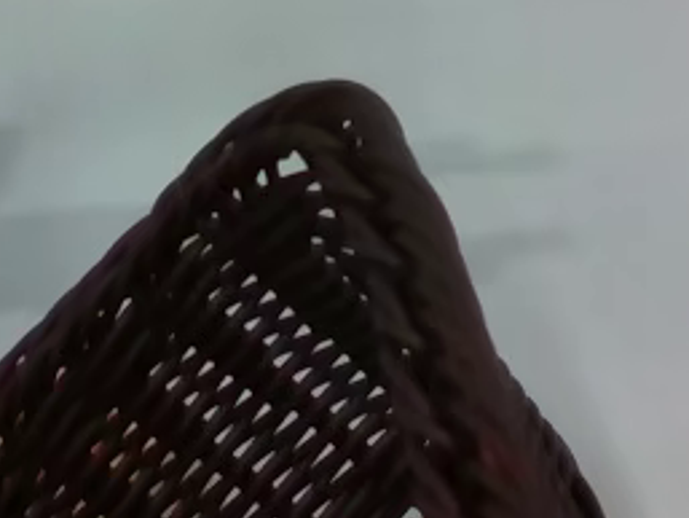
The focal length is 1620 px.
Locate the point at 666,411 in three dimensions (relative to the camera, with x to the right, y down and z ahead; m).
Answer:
(0.102, 0.048, 0.540)

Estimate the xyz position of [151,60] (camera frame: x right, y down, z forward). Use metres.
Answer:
(-0.090, -0.093, 0.753)

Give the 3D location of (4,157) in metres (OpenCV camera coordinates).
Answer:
(-0.148, -0.044, 0.696)

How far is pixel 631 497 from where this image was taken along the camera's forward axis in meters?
0.514

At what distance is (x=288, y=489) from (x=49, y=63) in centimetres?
36.9

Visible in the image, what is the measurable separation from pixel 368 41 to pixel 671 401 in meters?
0.266

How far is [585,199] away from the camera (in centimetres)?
63.5

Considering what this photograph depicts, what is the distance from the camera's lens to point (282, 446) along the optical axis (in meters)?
0.445

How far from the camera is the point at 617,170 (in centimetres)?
64.7

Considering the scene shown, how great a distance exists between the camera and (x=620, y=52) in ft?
2.355

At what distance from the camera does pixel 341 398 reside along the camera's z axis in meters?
0.447

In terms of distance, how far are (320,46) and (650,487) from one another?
0.302 meters

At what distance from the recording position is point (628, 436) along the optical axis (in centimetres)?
53.4

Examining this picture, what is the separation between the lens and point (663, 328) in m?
0.572

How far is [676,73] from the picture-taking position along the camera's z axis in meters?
0.700
